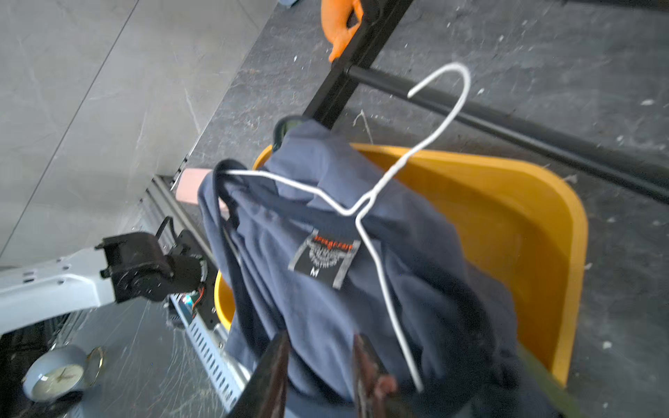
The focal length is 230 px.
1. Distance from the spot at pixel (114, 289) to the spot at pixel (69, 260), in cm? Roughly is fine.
6
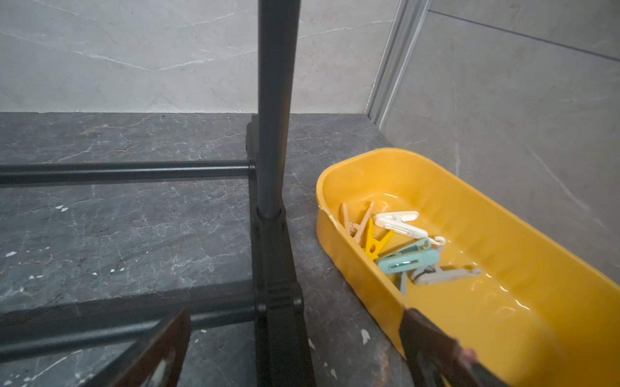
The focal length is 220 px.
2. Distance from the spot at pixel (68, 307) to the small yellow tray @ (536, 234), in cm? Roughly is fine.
40
